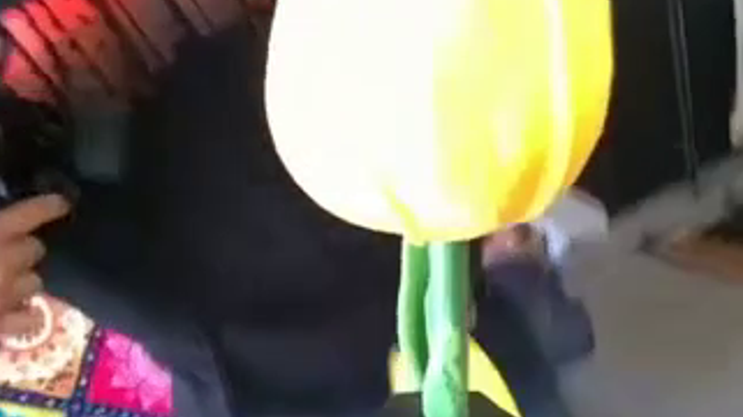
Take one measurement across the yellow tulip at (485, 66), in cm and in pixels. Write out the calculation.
Actual span ≈ 4.0 cm
Opposite edges: (267, 66), (612, 66)
Span in pixels = 612 - 267 = 345 px
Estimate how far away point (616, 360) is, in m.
2.294
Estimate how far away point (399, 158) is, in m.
0.083
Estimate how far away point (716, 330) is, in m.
2.279
